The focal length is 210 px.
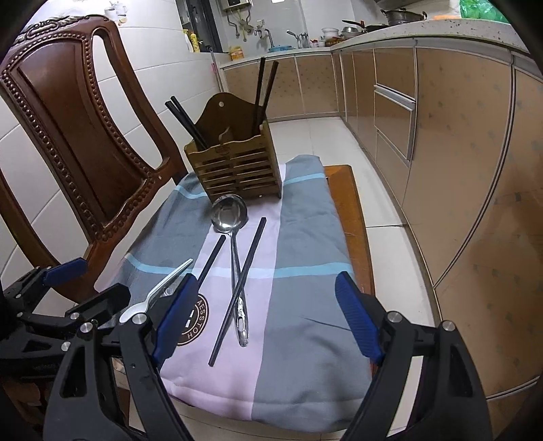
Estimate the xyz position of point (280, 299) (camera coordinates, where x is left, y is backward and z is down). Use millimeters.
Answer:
(-13, -228, 90)

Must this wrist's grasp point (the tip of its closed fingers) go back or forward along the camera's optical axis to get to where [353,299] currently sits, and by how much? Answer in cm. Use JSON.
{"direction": "back", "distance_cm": 3.9}

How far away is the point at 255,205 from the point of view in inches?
14.85

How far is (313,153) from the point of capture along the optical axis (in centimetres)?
141.0

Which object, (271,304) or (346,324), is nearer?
(346,324)

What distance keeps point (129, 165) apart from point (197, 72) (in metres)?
1.426

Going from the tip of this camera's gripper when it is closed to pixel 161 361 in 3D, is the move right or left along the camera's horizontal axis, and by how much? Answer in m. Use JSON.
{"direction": "left", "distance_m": 0.042}

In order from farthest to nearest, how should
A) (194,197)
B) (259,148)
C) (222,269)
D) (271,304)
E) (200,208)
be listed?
(194,197) > (200,208) > (259,148) > (222,269) > (271,304)

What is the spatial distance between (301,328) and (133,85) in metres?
0.552

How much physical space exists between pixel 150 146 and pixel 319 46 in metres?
1.855

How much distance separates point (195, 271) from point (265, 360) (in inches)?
6.79

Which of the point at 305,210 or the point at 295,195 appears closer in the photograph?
the point at 305,210

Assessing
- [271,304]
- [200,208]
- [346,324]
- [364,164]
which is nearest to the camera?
[346,324]

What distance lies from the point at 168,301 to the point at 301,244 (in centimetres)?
22.0

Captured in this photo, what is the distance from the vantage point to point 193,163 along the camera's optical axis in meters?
0.337

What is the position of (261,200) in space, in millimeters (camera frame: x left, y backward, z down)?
(13, -383, -38)

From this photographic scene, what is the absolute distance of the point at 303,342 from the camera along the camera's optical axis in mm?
181

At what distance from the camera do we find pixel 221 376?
0.557ft

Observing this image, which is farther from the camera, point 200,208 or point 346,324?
point 200,208

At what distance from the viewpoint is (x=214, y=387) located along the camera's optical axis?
160 millimetres

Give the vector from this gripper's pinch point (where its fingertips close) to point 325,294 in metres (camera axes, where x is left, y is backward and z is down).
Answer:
(-0.062, -0.085, 0.045)

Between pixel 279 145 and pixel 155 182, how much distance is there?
1390 millimetres

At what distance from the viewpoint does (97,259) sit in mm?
250

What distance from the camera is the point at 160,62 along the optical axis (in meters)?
0.856

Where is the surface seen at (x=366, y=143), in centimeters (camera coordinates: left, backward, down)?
(-62.8, -117.4, -50.0)

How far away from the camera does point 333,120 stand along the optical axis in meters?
1.886

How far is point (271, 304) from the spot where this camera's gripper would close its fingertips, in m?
0.114
